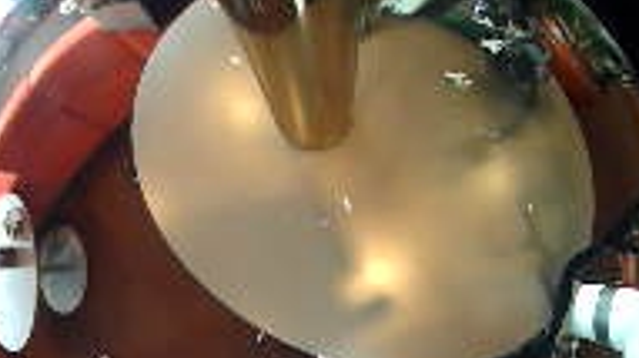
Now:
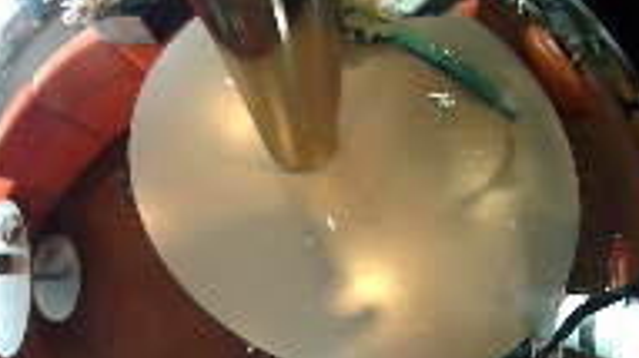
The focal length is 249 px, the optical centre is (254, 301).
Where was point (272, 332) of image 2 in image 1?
[286, 319]
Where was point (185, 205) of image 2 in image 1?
[192, 189]
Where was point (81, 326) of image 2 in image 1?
[89, 317]
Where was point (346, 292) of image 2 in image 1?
[359, 279]
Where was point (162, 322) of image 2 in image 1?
[169, 312]
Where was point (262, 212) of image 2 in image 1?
[273, 194]
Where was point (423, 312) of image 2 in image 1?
[440, 298]
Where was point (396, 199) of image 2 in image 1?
[412, 180]
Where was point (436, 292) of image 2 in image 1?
[454, 277]
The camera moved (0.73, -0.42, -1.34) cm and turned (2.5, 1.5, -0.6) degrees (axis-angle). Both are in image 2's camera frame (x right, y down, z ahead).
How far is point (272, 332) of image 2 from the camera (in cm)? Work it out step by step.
Same point in image 1: (286, 319)
Lens distortion: small
With the camera's turn undone = (286, 319) rotated by (-2.5, -1.5, 0.6) degrees = (279, 330)
Parallax in x = 279 - 272 = 7 px, too small to triangulate
Estimated depth ≈ 35.4 cm
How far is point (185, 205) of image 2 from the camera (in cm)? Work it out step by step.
Same point in image 1: (192, 189)
Lens distortion: too large to triangulate
Estimated depth ≈ 36.9 cm
